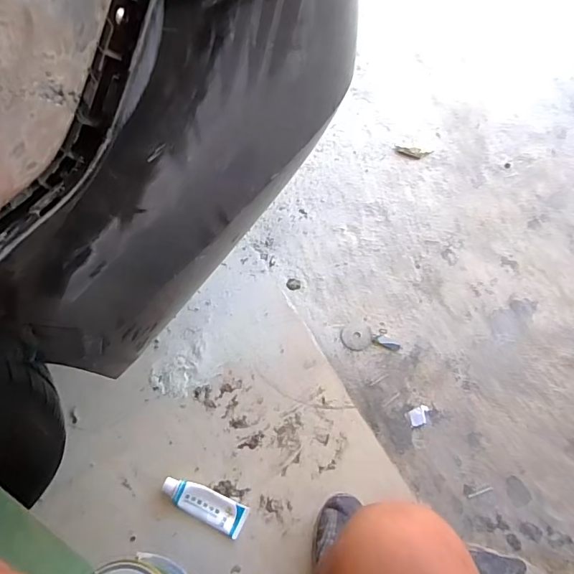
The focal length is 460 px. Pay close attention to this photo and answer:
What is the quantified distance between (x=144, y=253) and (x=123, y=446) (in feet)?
1.780

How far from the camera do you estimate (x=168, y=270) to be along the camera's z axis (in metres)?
0.535

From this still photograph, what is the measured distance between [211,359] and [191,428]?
150 millimetres

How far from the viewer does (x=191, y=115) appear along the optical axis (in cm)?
44.7

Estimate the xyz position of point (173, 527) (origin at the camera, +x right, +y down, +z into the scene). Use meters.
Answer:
(-0.199, 0.423, 0.807)

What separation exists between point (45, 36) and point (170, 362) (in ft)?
2.415

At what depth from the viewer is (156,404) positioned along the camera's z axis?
92.2cm

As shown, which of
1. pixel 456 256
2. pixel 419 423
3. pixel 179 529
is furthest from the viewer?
pixel 456 256

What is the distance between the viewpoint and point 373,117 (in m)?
1.382

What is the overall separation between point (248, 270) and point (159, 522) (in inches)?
21.83

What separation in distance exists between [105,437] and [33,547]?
25.0 cm

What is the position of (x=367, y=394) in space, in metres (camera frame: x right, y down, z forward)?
(0.163, 0.220, 0.930)

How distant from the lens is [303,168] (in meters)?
1.273

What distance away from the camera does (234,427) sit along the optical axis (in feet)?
2.948

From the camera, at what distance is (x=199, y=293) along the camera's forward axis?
3.487 feet

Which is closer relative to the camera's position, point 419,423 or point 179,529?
point 179,529

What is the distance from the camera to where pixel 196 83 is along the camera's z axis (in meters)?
0.427

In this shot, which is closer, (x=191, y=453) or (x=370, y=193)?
(x=191, y=453)

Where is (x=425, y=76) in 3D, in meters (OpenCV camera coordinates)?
(0.450, -0.685, 1.489)

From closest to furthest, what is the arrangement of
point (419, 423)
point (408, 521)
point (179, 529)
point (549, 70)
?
point (408, 521) → point (179, 529) → point (419, 423) → point (549, 70)

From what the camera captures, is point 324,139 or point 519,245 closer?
point 519,245

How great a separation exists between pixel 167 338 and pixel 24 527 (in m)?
0.439

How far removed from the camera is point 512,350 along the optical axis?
0.978 meters
